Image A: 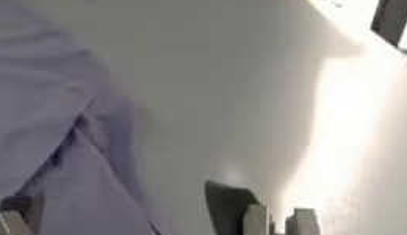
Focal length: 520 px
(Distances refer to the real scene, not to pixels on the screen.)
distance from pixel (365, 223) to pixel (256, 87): 16.9 centimeters
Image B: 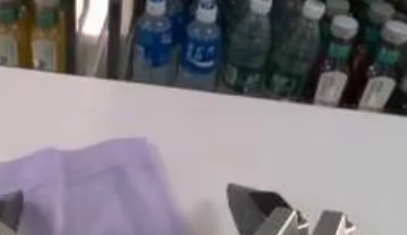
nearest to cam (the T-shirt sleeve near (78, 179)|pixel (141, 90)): the T-shirt sleeve near (78, 179)
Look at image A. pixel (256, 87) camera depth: 48.4 centimeters
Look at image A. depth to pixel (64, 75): 43.3 centimeters
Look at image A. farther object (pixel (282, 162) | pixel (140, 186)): pixel (282, 162)
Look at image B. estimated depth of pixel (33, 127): 24.7 centimeters
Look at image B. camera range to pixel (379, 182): 26.0 centimeters
